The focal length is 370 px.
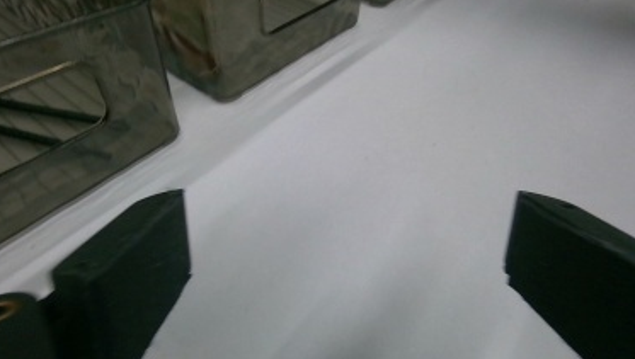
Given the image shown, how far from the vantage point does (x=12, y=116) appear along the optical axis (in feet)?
0.68

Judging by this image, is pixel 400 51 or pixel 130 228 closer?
pixel 130 228

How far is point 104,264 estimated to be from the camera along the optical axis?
2.36 inches

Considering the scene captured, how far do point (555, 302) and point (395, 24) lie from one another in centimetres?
28.2

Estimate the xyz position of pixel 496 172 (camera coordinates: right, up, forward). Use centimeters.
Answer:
(10.1, 0.4, 20.8)

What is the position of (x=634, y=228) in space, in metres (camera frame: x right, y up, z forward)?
(0.163, -0.025, 0.189)

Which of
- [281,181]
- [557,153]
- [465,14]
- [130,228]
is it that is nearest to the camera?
[130,228]

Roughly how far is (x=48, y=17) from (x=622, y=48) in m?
0.44

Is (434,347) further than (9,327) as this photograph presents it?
Yes

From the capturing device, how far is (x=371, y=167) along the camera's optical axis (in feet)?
0.67

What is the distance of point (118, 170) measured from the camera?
0.19 meters

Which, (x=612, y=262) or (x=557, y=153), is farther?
(x=557, y=153)

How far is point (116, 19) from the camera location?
0.15 meters

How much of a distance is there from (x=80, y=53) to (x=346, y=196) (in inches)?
5.13

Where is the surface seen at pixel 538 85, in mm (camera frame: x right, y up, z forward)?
(161, 68, 268)

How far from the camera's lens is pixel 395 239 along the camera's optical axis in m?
0.17

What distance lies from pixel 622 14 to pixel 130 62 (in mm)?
434

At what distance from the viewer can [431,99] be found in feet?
0.81

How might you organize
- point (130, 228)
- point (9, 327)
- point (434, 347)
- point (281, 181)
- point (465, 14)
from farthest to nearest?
point (465, 14), point (281, 181), point (434, 347), point (130, 228), point (9, 327)

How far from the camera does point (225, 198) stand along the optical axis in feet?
0.60

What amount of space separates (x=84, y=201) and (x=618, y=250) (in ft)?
0.65

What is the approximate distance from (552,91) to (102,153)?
0.29 m

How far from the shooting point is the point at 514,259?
9.0 centimetres
